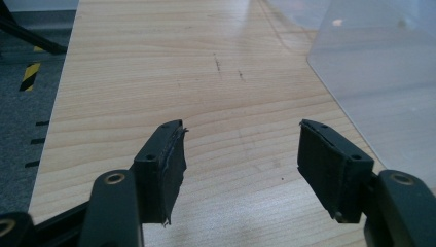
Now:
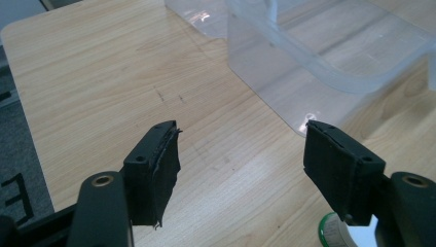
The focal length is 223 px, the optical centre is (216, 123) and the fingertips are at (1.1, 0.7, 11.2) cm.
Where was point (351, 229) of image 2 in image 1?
out of view
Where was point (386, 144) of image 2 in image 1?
out of view
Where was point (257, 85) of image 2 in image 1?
[339, 92]
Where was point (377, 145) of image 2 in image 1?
out of view
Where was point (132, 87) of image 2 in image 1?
[189, 47]
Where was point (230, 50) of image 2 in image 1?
[315, 47]
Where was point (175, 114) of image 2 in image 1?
[227, 88]
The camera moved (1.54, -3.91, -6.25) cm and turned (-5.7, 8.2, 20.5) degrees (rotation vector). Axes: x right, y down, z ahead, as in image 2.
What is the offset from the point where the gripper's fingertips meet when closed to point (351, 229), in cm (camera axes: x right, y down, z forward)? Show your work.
Same point in image 1: out of view, so can't triangulate
Depth ≈ 15.5 cm
Right of the camera ≈ 9.5 cm
Down from the camera ≈ 7.5 cm
From the fingertips = (right, down, depth) - fingertips = (9.5, 7.5, 15.5) - (1.1, 0.7, 11.2) = (8.4, 6.8, 4.3) cm
Between the fingers? no
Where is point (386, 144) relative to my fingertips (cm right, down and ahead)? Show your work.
Same point in image 1: out of view, so can't triangulate
Depth ≈ 24.8 cm
Right of the camera = (x - centre x) * depth / focal length = (386 - 216) * 24.8 / 223 = 18.9 cm
Down from the camera = (y - centre y) * depth / focal length = (144 - 123) * 24.8 / 223 = 2.3 cm
From the fingertips = (right, down, depth) - fingertips = (18.9, 2.3, 24.8) - (1.1, 0.7, 11.2) = (17.8, 1.6, 13.6) cm
Between the fingers? no
